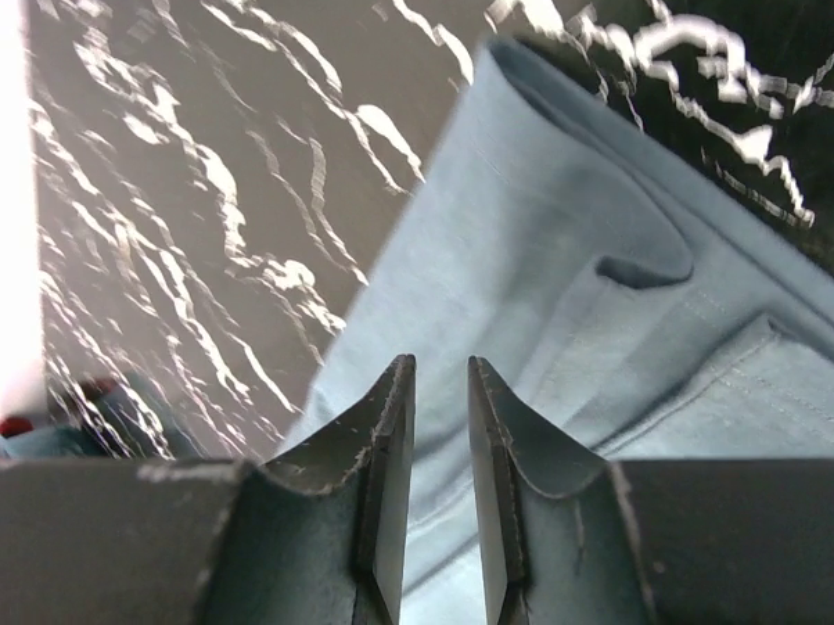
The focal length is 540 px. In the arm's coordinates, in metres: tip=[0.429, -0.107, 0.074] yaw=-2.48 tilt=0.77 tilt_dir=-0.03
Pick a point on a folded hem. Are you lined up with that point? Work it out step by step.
Folded hem: pixel (552, 265)
Where the gripper would land if lowered vertically: (543, 296)
Offset right in the image ~ 0.002 m
Offset up in the image ~ 0.012 m
Image right, in the arm's axes = (cos(yaw), sin(yaw)) = (cos(-2.48), sin(-2.48)) = (-0.789, -0.614)
Image up, in the arm's axes = (-sin(yaw), cos(yaw)) = (0.614, -0.789)
Move = offset right * image right + offset up * image up = 0.002 * (-0.789, -0.614) + 0.012 * (0.614, -0.789) = (0.006, -0.011) m
Target = tip + move = (0.429, -0.107) + (0.006, -0.011) = (0.435, -0.118) m
Length of the move = sqrt(0.006**2 + (-0.011)**2) = 0.013 m
Lined up (within 0.02 m)? 0.013 < 0.02, so yes
